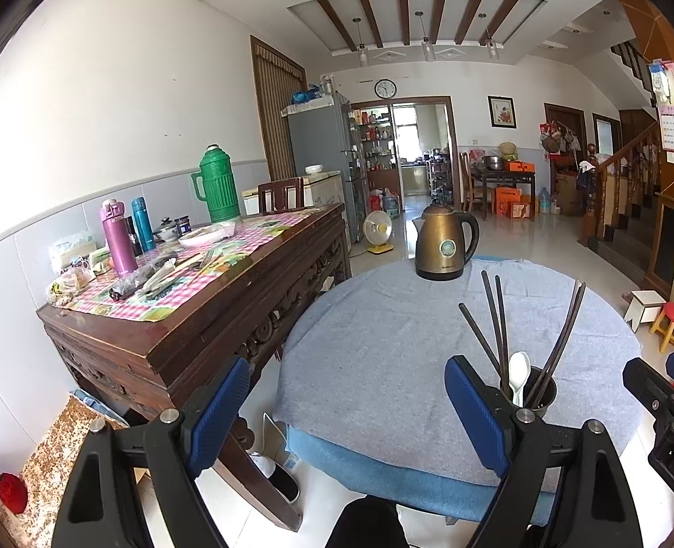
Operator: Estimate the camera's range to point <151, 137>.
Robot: Point <151, 137> sits about 120.8 centimetres away.
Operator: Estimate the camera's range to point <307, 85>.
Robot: Point <307, 85> sits about 358.1 centimetres away.
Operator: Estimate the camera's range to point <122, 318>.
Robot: Point <122, 318> sits about 38.1 centimetres away.
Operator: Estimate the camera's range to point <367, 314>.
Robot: Point <367, 314> sits about 68.6 centimetres away.
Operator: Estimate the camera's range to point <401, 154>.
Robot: Point <401, 154> sits about 467.8 centimetres away.
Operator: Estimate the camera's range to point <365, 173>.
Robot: Point <365, 173> sits about 416.8 centimetres away.
